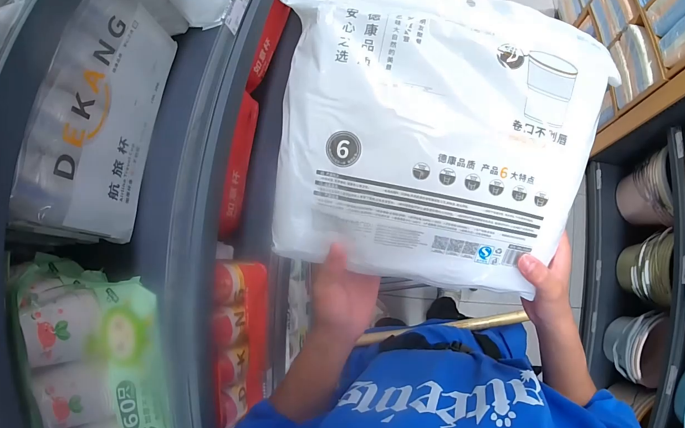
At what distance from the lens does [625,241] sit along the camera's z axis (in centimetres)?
132.3

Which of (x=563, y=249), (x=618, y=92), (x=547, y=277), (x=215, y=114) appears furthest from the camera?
(x=618, y=92)

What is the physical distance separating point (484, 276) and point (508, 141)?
131mm

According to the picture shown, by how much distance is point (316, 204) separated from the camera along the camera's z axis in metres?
0.298

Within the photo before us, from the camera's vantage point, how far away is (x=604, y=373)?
3.962 feet

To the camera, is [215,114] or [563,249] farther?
[215,114]

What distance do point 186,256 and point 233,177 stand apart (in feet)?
0.979

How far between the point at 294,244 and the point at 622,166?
1.718 meters

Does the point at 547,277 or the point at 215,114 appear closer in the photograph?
the point at 547,277

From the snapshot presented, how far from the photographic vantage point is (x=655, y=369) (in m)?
0.830

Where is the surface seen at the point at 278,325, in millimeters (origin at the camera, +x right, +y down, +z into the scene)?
(-134, 219, 653)

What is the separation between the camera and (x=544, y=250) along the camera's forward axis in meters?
0.287

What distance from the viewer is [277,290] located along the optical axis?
25.70 inches

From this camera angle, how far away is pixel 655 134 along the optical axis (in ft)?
3.062

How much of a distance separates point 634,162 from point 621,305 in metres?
0.823

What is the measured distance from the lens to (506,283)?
11.93 inches

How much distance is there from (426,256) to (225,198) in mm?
442

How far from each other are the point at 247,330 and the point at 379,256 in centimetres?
36.0

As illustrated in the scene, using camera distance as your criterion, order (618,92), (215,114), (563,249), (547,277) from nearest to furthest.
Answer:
1. (547,277)
2. (563,249)
3. (215,114)
4. (618,92)

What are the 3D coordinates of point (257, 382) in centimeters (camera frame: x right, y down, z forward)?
(-17.1, 31.0, 57.4)

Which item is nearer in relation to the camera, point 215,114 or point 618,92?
point 215,114

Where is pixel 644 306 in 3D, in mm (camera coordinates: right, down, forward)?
(1881, 551, 1462)

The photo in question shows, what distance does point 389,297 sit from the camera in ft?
5.543
